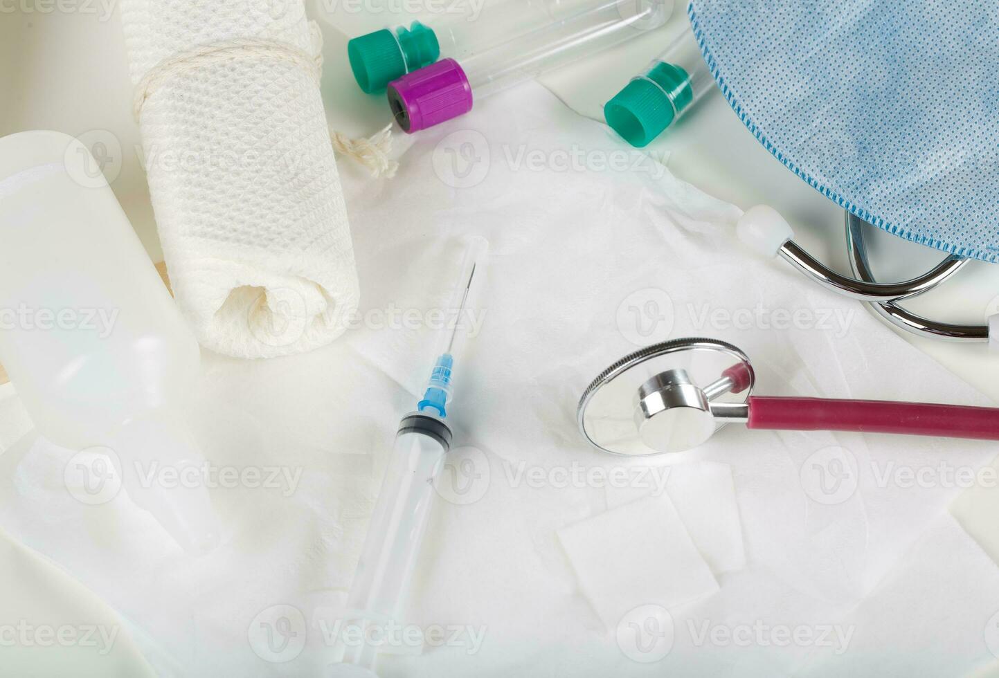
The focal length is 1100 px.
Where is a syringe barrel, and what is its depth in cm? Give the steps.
Pixel: (394, 537)
Endpoints: (354, 663), (430, 418)
Apparent size = sqrt((430 - 354)**2 + (663 - 418)**2) = 257 px
True size ~ 6.1 cm
Distance from the camera = focal length * true size / apparent size = 1100 * 6.1 / 257 = 26.1 cm
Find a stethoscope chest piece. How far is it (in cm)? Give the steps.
Pixel: (667, 396)
Endpoints: (581, 427), (750, 369)
Apparent size = sqrt((750 - 581)**2 + (427 - 369)**2) = 179 px
True size ~ 4.2 cm
Distance from the camera = focal length * true size / apparent size = 1100 * 4.2 / 179 = 25.8 cm
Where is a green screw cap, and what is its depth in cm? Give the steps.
Pixel: (390, 55)
Endpoints: (351, 69), (435, 38)
Apparent size = sqrt((435 - 351)**2 + (69 - 38)**2) = 90 px
True size ~ 2.7 cm
Distance from the camera = focal length * true size / apparent size = 1100 * 2.7 / 90 = 33.0 cm
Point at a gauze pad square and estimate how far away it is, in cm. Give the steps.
Pixel: (636, 559)
Endpoints: (563, 545), (710, 571)
Apparent size = sqrt((710 - 563)**2 + (571 - 545)**2) = 149 px
True size ~ 3.6 cm
Distance from the camera = focal length * true size / apparent size = 1100 * 3.6 / 149 = 26.6 cm
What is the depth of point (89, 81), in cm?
31.9
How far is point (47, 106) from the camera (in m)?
0.314
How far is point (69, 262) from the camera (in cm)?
24.6
